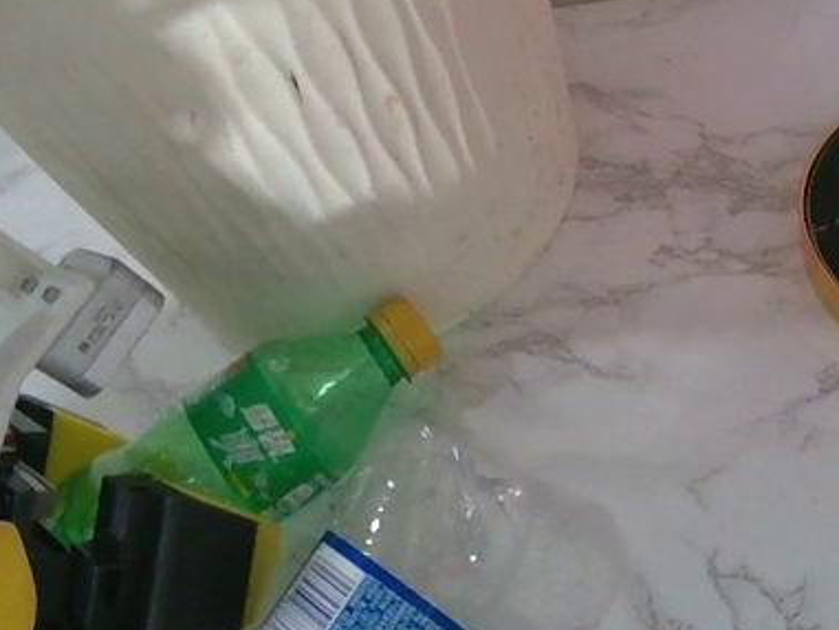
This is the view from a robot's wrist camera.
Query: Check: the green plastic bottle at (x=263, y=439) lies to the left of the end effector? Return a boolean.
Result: True
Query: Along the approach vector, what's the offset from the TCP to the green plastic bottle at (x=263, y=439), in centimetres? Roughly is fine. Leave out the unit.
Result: 18
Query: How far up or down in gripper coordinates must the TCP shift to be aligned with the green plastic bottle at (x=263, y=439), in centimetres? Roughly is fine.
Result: 12 down
